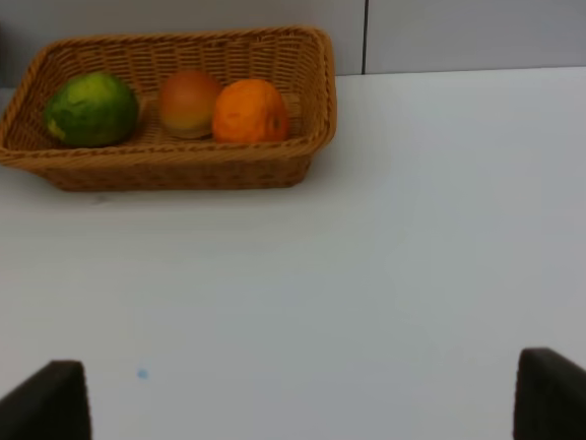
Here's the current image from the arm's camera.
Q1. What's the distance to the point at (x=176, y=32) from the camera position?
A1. About 67.1 centimeters from the camera.

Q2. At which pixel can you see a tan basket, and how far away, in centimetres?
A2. (x=158, y=170), 54.1 centimeters

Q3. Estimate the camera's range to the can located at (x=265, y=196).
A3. I don't see any can in this image.

